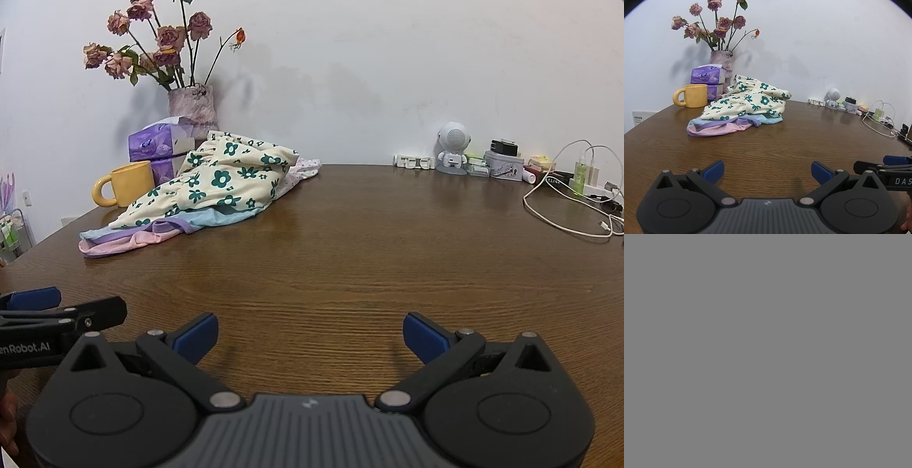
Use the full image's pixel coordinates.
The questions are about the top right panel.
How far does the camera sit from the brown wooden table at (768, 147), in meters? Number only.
0.253
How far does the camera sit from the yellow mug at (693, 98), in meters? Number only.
0.411
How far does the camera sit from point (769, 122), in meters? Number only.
0.362
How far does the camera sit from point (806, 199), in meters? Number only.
0.063
